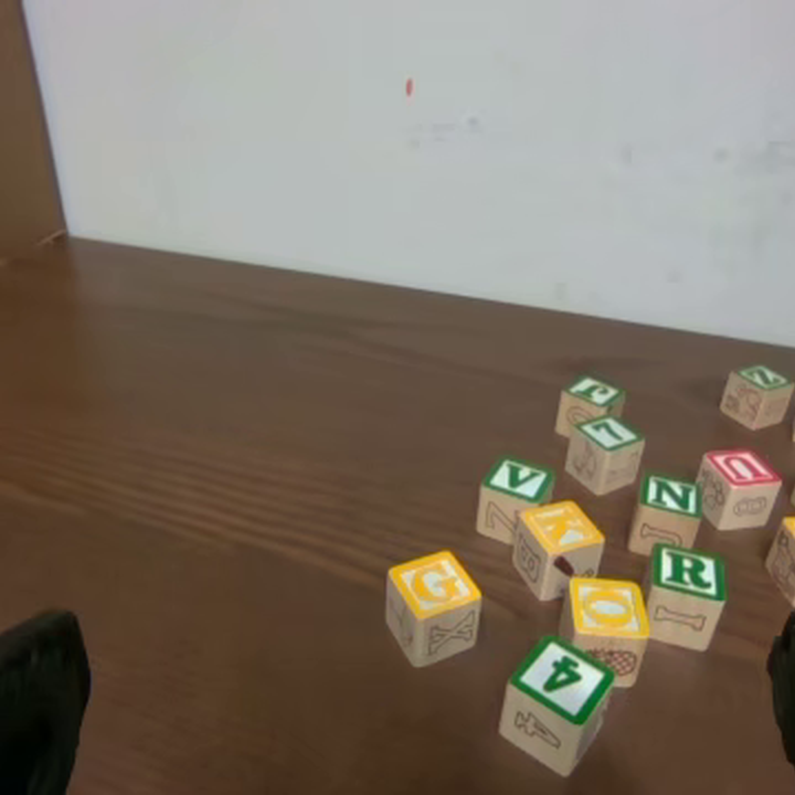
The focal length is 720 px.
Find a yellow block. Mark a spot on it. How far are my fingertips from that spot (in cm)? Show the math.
Where the fingertips would meet: pixel (417, 652), depth: about 9.5 cm
Yellow block: pixel (431, 581), depth: about 29.6 cm
Forward = object depth - fingertip depth = 29.6 - 9.5 = 20.1 cm
Right of the fingertips: about 0.4 cm
Down from the fingertips: about 4.2 cm
Total distance = sqrt(forward^2 + right^2 + down^2) = sqrt(20.1^2 + 0.4^2 + 4.2^2) = 20.5 cm
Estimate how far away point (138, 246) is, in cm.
70.1
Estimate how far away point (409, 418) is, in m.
0.459
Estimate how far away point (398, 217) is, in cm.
62.1
